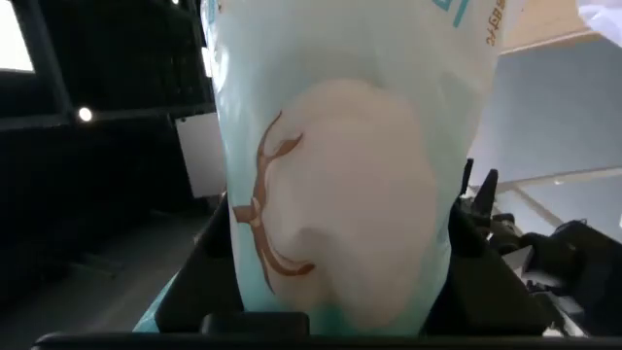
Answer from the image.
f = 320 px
the point at (595, 91) range from camera: 1.46 m
3D distance between the point at (562, 76) and the point at (595, 91): 0.17 m
the point at (555, 69) z-depth: 1.61 m
the point at (558, 87) distance to camera: 1.59 m
